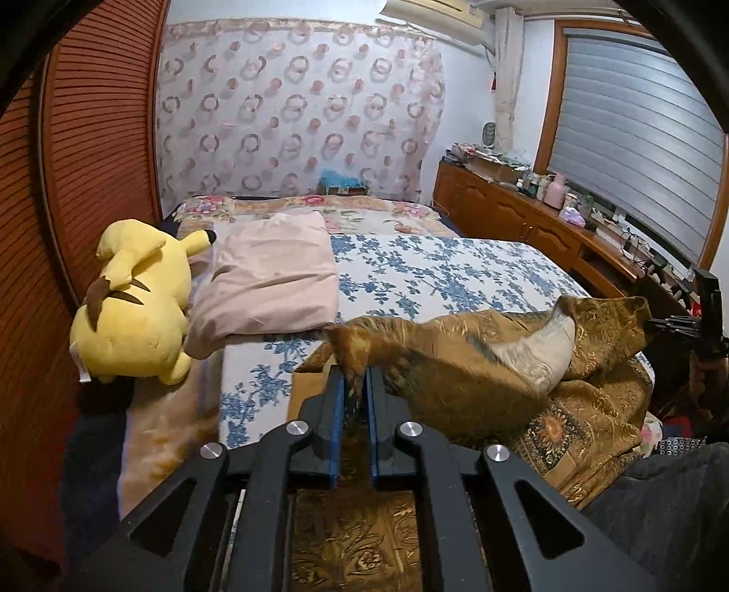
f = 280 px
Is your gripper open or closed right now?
My gripper is nearly closed, with only a narrow gap between its fingers.

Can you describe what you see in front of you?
I see a bedroom with fabrics spread over a bed, a yellow plush toy on the left, and a cluttered wooden counter by a window on the right.

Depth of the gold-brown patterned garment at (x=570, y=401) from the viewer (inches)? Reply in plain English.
It's roughly 8.9 in from the lens.

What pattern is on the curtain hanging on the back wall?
Pinkish rings and dots

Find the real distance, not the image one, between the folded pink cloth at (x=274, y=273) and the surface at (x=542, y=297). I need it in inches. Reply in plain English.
Looks like 16.9 in.

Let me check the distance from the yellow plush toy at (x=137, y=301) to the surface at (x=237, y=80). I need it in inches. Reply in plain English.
Best guess: 73.6 in.

